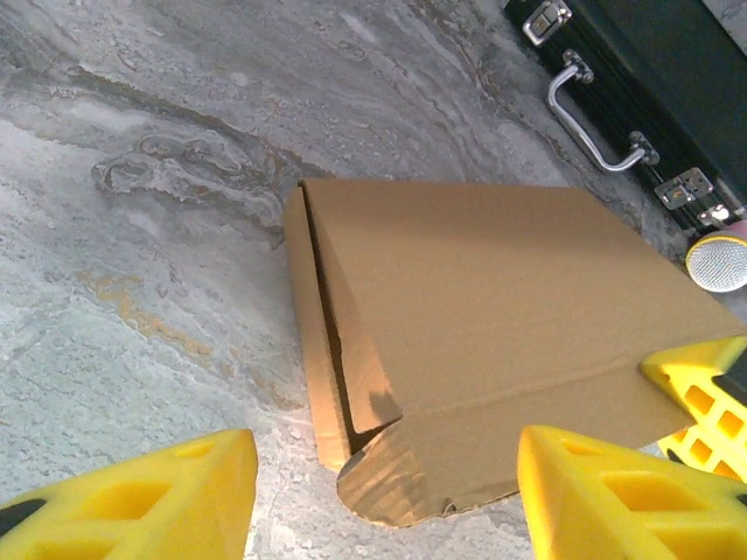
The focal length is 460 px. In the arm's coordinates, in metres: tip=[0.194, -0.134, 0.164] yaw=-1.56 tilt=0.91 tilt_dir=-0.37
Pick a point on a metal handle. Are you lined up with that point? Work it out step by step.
Metal handle: at (642, 151)
Spot straight below the gripper: (249, 458)
Offset right in the image ≈ 0.308 m
Offset up in the image ≈ 0.254 m
Image right, in the arm's axes = (cos(yaw), sin(yaw)) = (cos(-1.56), sin(-1.56)) = (0.011, -1.000)
Image up, in the arm's axes = (-sin(yaw), cos(yaw)) = (1.000, 0.011)
Move = offset right × image right + offset up × image up = 0.308 × (0.011, -1.000) + 0.254 × (1.000, 0.011) = (0.257, -0.305) m
Target = tip + move = (0.194, -0.134) + (0.257, -0.305) = (0.451, -0.439) m
Distance to move = √(0.257² + (-0.305)²) = 0.399 m
Lined up (within 0.02 m)? 0.399 ≥ 0.02, so no
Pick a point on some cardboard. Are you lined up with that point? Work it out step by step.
Cardboard: at (470, 314)
Spot straight below the gripper: (249, 458)
Offset right in the image ≈ 0.073 m
Offset up in the image ≈ 0.058 m
Image right, in the arm's axes = (cos(yaw), sin(yaw)) = (cos(-1.56), sin(-1.56)) = (0.011, -1.000)
Image up, in the arm's axes = (-sin(yaw), cos(yaw)) = (1.000, 0.011)
Move = offset right × image right + offset up × image up = 0.073 × (0.011, -1.000) + 0.058 × (1.000, 0.011) = (0.059, -0.072) m
Target = tip + move = (0.194, -0.134) + (0.059, -0.072) = (0.253, -0.206) m
Distance to move = √(0.059² + (-0.072)²) = 0.093 m
Lined up (within 0.02 m)? 0.093 ≥ 0.02, so no
